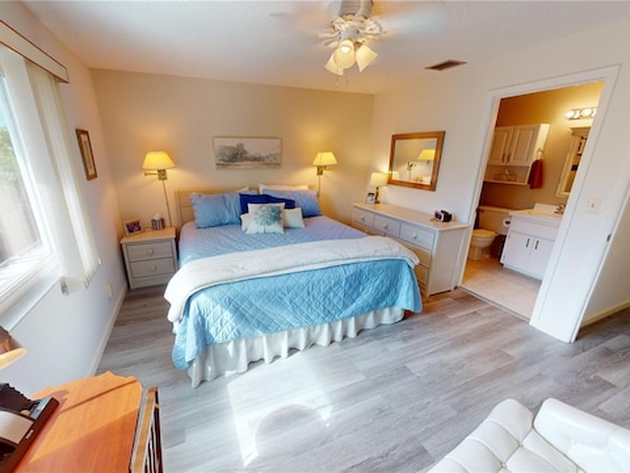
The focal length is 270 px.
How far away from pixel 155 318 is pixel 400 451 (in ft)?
6.96

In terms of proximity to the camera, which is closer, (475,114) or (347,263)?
(347,263)

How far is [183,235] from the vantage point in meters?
2.70

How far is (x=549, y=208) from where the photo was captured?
3.63 metres

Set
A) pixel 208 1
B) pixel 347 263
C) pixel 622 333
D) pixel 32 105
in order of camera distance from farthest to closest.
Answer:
1. pixel 622 333
2. pixel 347 263
3. pixel 208 1
4. pixel 32 105

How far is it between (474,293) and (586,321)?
82 centimetres

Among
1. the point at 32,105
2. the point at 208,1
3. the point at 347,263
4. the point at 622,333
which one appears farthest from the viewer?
the point at 622,333

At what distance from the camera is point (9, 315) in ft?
3.49

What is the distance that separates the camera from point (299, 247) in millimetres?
2154

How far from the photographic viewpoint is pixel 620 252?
7.81ft

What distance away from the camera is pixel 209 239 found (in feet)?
8.19

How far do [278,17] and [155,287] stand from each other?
2764 millimetres

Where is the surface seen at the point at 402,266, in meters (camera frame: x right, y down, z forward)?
(0.68, 0.24, 2.29)

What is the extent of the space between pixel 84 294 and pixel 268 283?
129 cm

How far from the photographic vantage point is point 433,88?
3131 millimetres

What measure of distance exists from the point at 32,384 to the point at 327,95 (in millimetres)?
3871

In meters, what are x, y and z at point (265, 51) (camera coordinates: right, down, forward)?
(-0.44, -1.54, 2.21)

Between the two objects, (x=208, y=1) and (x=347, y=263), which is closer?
(x=208, y=1)

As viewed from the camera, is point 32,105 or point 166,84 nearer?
point 32,105

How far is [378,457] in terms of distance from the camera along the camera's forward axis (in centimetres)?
140

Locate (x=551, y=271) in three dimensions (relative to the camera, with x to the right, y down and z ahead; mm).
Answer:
(1901, 287, 2410)

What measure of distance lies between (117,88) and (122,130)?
1.33ft

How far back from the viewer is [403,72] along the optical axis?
2909 mm
